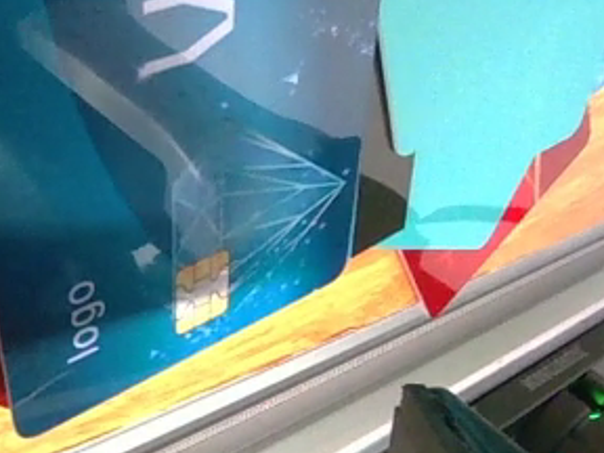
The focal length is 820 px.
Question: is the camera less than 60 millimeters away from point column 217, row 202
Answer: No.

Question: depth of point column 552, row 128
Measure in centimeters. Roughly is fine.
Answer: 17 centimeters.

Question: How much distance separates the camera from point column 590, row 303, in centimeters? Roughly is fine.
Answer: 28 centimeters.

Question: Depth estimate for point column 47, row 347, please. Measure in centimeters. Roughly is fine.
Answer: 9 centimeters.

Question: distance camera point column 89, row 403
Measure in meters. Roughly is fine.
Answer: 0.10 meters.

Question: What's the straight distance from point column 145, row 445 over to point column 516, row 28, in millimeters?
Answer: 102 millimeters.

